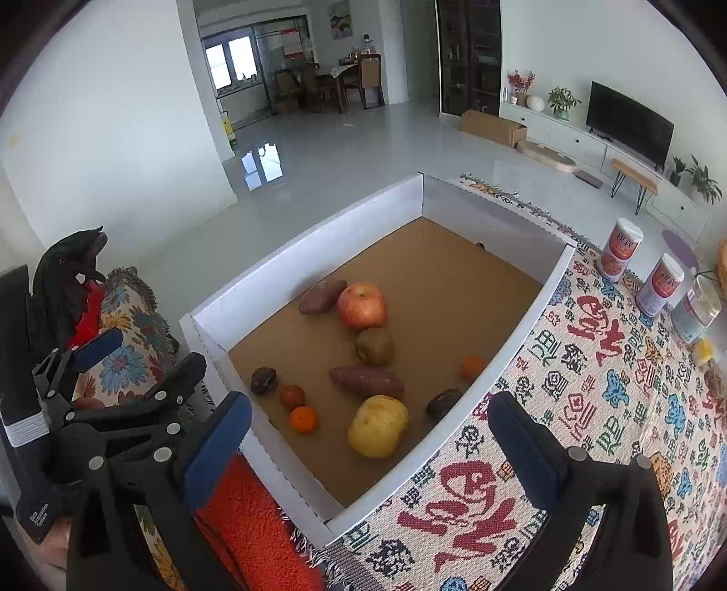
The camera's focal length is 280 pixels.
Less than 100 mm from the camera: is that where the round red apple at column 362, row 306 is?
no
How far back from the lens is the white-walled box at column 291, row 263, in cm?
37.2 cm
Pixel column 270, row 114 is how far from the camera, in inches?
158.4 in
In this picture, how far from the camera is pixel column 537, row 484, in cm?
6.0 cm
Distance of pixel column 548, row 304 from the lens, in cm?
37.4 cm
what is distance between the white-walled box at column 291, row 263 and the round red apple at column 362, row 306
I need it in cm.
11.9 cm
